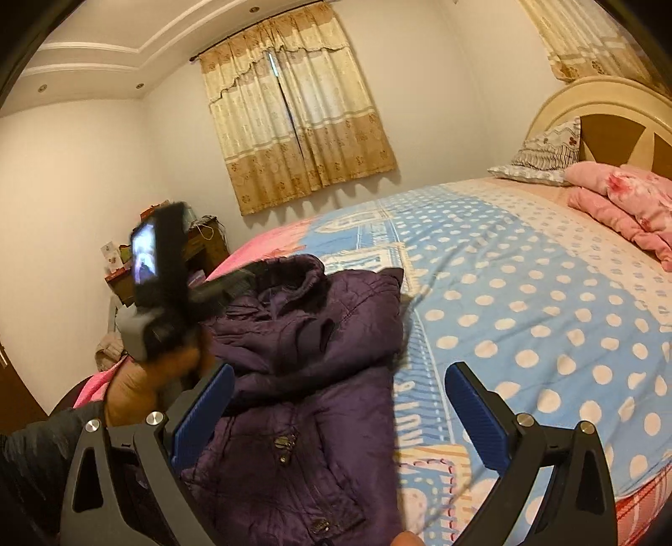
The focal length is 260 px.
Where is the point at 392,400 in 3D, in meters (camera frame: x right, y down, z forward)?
(0.062, 0.124, 0.266)

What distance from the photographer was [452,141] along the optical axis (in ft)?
5.772

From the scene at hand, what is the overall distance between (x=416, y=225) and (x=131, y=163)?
2624 millimetres

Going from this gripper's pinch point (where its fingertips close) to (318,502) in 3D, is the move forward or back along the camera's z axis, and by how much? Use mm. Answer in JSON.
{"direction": "forward", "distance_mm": 38}

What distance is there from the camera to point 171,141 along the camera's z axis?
1.903 metres

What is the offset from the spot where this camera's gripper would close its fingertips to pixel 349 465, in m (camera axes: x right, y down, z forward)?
(0.009, 0.122, 0.063)

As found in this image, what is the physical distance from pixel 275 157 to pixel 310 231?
1270 mm

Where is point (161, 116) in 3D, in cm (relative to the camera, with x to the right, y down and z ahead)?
(-182.6, -178.9, 177.0)

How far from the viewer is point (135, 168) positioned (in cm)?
173.9

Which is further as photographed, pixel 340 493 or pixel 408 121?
pixel 408 121

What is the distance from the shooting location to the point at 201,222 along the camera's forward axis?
6.760ft

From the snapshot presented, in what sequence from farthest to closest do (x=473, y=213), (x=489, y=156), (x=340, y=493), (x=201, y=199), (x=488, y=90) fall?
(x=201, y=199), (x=489, y=156), (x=488, y=90), (x=473, y=213), (x=340, y=493)

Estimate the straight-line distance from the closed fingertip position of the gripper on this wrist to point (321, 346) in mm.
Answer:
188

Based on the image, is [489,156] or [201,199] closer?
[489,156]

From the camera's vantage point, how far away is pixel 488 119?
5.050 feet

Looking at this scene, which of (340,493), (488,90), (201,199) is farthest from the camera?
(201,199)

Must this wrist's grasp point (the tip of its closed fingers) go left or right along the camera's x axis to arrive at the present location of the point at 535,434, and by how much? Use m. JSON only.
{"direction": "right", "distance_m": 0.059}

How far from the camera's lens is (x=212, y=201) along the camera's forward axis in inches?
86.51

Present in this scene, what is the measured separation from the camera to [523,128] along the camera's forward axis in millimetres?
1136

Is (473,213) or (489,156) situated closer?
(473,213)

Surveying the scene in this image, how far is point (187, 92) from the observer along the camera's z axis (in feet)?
5.492

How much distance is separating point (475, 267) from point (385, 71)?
2.072 m

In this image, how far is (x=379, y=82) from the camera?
1605 millimetres

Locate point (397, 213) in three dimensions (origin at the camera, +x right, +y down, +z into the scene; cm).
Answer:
(23.5, -29.6, 97.4)

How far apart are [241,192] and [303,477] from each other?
91.53 inches

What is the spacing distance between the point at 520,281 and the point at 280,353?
1.314 ft

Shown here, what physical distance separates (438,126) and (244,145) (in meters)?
1.660
